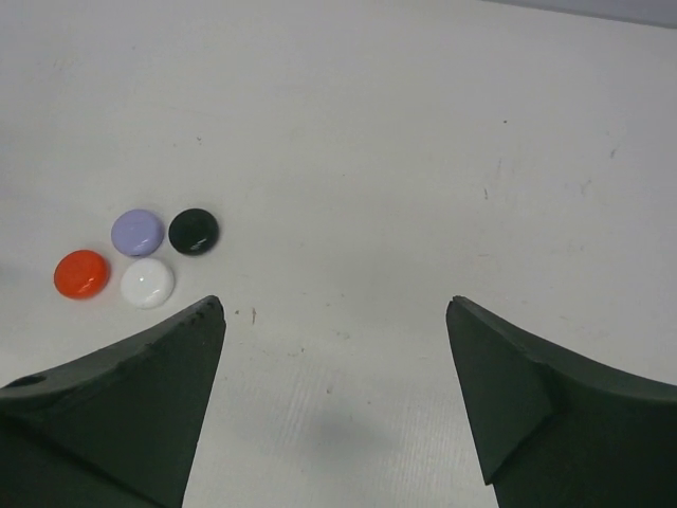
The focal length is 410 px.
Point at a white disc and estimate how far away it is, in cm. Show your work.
Pixel: (146, 285)
Edge pixels: (129, 301), (165, 265)
Span in the image = √((165 − 129)² + (301 − 265)²) = 51 px
True span ≈ 4.6 cm
Distance = focal length × true span ÷ span in the image = 410 × 4.6 ÷ 51 = 37.0 cm
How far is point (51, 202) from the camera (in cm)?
43.7
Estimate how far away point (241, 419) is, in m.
0.35
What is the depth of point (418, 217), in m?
0.42
